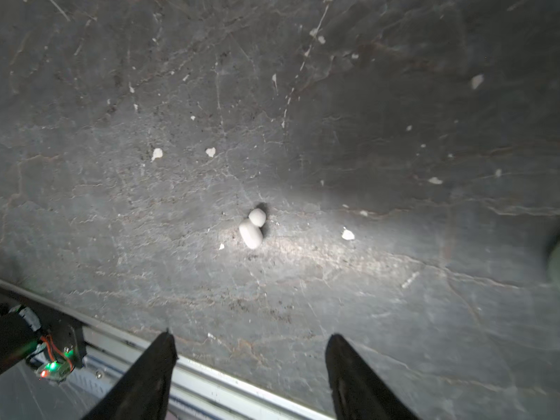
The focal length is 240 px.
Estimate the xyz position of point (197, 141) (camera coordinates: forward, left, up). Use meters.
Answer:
(0.174, 0.065, 0.049)

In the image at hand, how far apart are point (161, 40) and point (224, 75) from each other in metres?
0.057

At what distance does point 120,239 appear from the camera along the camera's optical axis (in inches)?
8.73

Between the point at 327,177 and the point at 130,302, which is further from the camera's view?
the point at 130,302

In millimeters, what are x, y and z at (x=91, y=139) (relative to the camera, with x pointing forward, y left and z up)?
(200, 177, 62)

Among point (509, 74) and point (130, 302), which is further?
point (130, 302)

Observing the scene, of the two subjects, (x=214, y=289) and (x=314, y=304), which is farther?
(x=214, y=289)

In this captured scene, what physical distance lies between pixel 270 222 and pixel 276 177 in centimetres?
3.2

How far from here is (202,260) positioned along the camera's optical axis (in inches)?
7.91

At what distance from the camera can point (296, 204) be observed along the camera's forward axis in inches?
6.61

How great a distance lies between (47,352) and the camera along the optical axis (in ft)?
0.938

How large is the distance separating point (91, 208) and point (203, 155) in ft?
0.485

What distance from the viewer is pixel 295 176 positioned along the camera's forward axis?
0.163m

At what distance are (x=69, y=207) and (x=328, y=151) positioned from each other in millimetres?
273

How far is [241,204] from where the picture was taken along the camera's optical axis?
0.585ft

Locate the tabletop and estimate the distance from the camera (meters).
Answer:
(75, 163), 0.213 meters

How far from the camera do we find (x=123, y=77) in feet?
0.580

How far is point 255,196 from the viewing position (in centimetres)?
17.4
